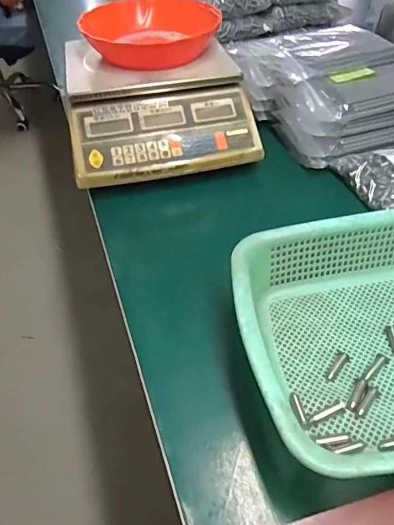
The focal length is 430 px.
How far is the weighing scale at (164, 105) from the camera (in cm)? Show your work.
Opposite edges: (66, 114), (253, 114)
Actual size ≈ 28.1 cm
Size in the image = 253 - 66 = 187 px
Depth = focal length × actual size / size in the image = 430 × 28.1 / 187 = 64.6 cm
